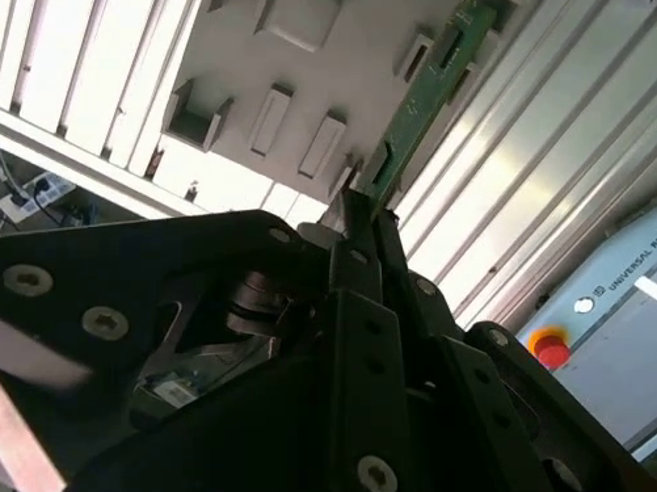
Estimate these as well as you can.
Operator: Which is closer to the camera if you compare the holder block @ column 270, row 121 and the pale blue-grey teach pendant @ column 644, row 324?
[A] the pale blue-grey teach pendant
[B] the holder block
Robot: [B] the holder block
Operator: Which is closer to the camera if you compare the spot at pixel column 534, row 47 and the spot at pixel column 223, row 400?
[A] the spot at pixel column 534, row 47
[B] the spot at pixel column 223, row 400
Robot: [B] the spot at pixel column 223, row 400
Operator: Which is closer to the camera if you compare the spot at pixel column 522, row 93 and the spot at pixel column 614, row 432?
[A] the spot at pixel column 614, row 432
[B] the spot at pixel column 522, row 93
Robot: [B] the spot at pixel column 522, row 93
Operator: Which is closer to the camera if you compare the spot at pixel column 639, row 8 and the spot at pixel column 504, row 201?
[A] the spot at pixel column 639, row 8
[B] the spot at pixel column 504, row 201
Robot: [A] the spot at pixel column 639, row 8
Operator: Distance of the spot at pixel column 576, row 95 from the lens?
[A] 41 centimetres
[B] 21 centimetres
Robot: [A] 41 centimetres
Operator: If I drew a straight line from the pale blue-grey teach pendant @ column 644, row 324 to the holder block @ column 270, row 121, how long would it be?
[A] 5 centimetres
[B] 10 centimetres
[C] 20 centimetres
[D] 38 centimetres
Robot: [D] 38 centimetres
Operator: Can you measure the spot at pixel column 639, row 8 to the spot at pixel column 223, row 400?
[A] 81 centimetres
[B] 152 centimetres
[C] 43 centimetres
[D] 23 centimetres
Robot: [C] 43 centimetres
